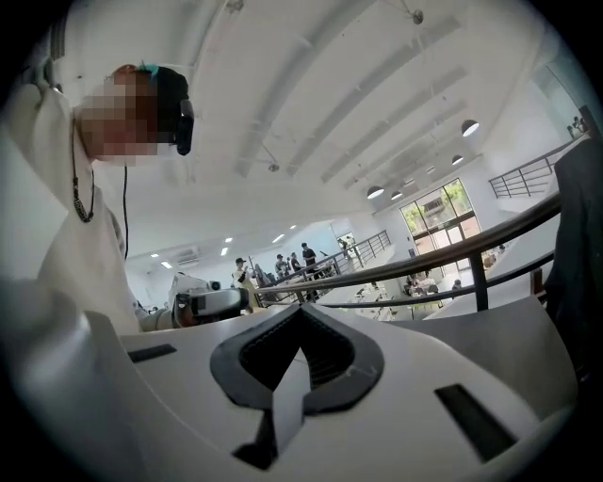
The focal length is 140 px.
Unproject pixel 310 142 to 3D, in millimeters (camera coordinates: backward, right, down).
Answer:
(-3027, 171, -2269)

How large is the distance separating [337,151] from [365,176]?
1.538 metres

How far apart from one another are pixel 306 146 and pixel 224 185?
2.123 metres

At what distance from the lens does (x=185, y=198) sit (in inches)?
89.77

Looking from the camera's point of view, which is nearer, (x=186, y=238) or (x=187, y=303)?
(x=187, y=303)

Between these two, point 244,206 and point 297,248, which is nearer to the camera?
point 244,206

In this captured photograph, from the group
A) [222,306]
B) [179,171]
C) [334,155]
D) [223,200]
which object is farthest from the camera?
[334,155]

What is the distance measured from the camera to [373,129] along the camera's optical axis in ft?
9.887

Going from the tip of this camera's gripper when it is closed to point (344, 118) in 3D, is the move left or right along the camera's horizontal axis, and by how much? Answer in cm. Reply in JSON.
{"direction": "right", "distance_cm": 85.5}

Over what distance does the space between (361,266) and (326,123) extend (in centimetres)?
447.2

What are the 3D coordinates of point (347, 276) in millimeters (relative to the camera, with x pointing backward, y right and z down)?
(-929, 298, 261)

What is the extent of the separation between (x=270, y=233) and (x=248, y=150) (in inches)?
130.58

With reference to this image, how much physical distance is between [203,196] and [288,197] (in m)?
2.097

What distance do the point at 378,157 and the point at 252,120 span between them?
13.036 ft

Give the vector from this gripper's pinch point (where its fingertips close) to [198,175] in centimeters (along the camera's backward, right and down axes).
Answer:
(-221.4, -206.7, -128.8)

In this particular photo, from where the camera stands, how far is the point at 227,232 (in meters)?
2.763

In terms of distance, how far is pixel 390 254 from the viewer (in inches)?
204.94

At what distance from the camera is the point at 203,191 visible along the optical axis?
2.525m

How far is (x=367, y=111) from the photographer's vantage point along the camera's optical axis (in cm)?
240.8

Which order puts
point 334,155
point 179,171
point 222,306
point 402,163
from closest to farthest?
point 222,306, point 179,171, point 334,155, point 402,163

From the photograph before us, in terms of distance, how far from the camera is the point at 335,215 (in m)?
4.773

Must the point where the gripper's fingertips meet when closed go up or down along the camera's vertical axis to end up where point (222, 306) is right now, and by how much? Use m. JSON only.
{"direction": "down", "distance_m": 0.035}

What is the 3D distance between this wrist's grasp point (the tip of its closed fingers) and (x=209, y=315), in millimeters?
144

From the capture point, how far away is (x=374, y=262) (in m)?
4.972

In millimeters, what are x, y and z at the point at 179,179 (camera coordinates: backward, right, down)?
(-2032, -2278, -1081)

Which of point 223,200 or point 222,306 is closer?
point 222,306

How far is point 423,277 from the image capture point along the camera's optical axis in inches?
184.81
